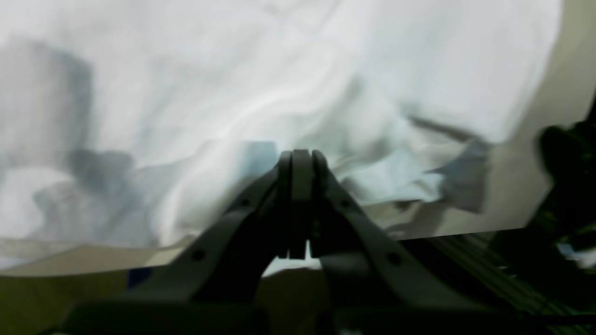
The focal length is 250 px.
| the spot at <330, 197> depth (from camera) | 9 cm |
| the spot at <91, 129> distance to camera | 13 cm |
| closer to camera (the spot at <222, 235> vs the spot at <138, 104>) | The spot at <222, 235> |
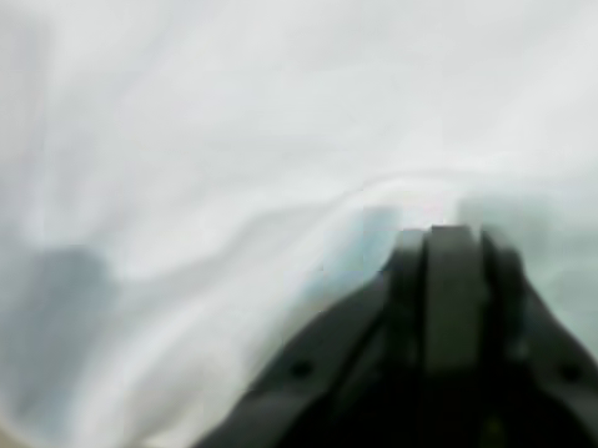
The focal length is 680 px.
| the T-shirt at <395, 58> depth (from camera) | 15 cm |
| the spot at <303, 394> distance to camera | 8 cm |
